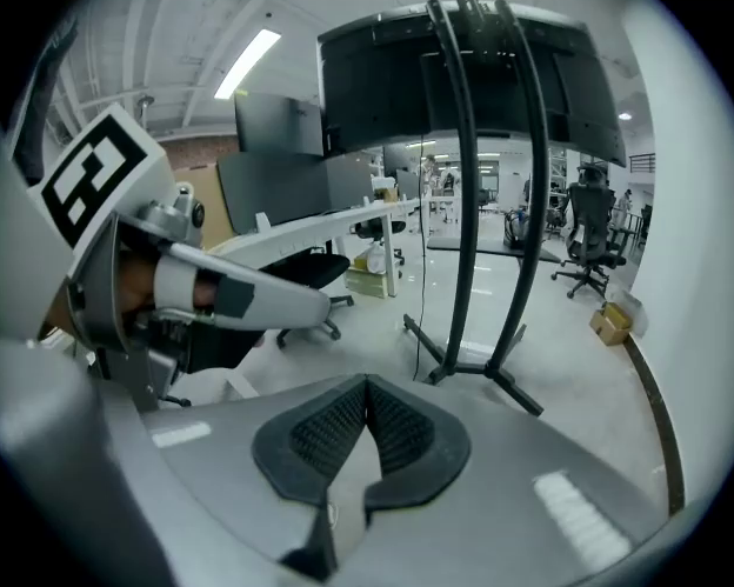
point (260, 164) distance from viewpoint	416 millimeters
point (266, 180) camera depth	448 millimeters
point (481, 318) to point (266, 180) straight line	1371 millimeters
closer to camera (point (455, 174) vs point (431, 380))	point (431, 380)
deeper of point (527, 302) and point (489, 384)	point (527, 302)
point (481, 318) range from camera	1086 millimeters
